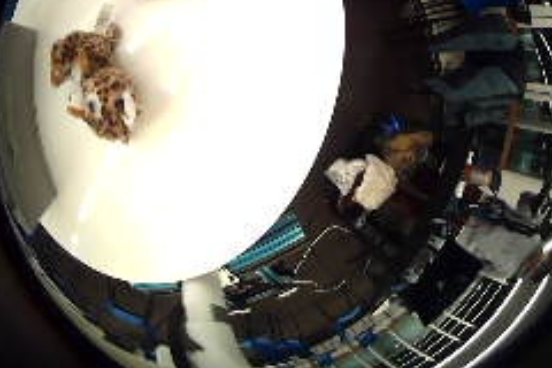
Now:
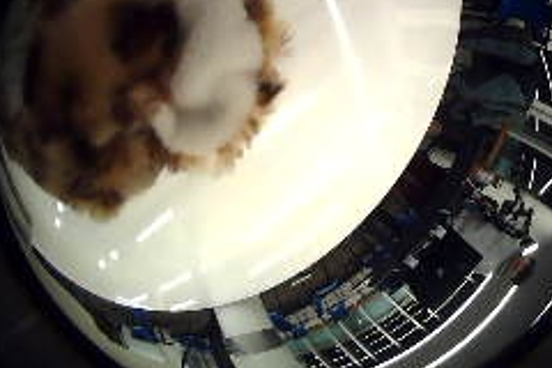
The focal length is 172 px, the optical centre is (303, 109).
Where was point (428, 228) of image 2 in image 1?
[426, 240]
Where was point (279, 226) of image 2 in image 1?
[195, 192]
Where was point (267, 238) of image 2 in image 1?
[191, 200]
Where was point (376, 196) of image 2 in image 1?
[282, 190]
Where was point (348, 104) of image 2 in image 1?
[213, 120]
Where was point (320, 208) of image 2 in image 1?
[221, 185]
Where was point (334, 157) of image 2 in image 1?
[215, 150]
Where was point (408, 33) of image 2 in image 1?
[252, 73]
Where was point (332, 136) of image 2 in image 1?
[209, 137]
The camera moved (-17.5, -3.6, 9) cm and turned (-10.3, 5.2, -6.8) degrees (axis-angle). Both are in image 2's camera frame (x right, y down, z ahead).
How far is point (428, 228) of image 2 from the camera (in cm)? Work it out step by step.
Same point in image 1: (426, 240)
Lens distortion: too large to triangulate
Depth ≈ 61.0 cm
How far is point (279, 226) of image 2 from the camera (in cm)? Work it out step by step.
Same point in image 1: (195, 192)
Lens distortion: too large to triangulate
Depth ≈ 13.0 cm
